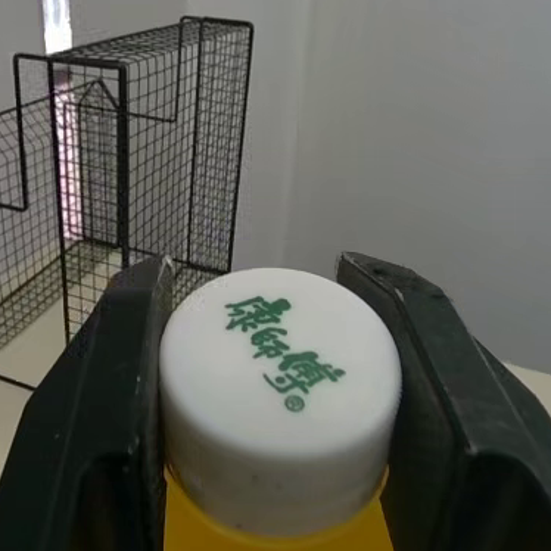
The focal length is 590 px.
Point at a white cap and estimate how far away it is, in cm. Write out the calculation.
Position in the image: (282, 370)
Endpoints: (280, 270), (280, 535)
Size in the image = 535 - 270 = 265 px
True size ≈ 3.4 cm
Distance = focal length * true size / size in the image = 590 * 3.4 / 265 = 7.6 cm
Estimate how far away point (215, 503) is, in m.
0.071
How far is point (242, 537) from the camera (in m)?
0.071
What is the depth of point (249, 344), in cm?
7.5
